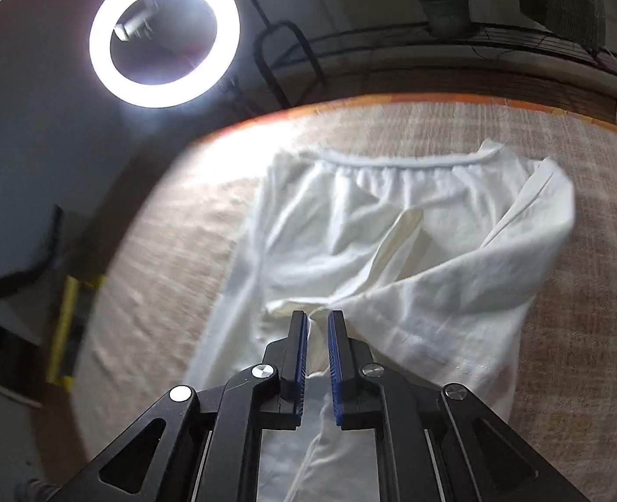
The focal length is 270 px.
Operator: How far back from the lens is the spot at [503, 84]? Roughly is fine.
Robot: 59 centimeters
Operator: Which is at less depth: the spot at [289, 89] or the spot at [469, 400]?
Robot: the spot at [469, 400]
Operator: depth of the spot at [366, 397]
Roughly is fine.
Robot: 7 centimeters
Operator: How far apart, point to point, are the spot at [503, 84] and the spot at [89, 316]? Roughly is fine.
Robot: 130 centimeters
